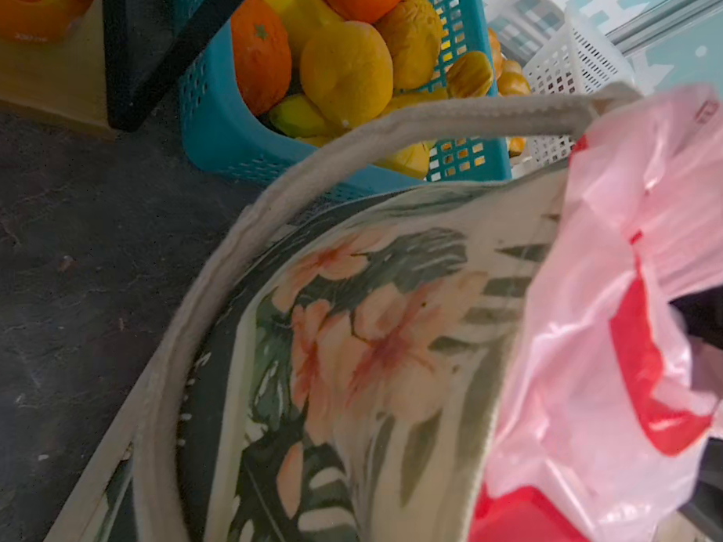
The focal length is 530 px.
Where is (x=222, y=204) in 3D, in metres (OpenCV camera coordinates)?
(-0.090, -0.040, 0.360)

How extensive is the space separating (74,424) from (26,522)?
4.4 cm

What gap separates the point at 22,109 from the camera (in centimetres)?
28.6

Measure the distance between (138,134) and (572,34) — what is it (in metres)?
0.524

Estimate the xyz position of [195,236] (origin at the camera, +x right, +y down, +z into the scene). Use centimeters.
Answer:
(-10.2, -1.9, 34.2)

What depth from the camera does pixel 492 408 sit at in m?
0.074

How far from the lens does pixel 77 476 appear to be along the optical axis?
0.266m

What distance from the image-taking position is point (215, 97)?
0.253 metres

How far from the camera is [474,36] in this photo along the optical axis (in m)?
0.455

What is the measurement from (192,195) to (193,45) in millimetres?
115

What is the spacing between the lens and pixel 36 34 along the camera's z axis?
0.281 meters

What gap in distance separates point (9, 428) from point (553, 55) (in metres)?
0.647

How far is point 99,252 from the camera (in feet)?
0.987

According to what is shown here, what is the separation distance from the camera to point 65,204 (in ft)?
0.971

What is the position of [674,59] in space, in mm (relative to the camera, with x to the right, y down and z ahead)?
(473, -295, 765)

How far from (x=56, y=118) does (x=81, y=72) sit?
3.0 cm

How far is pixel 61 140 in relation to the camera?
0.302 metres

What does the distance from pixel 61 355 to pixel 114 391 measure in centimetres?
3.0
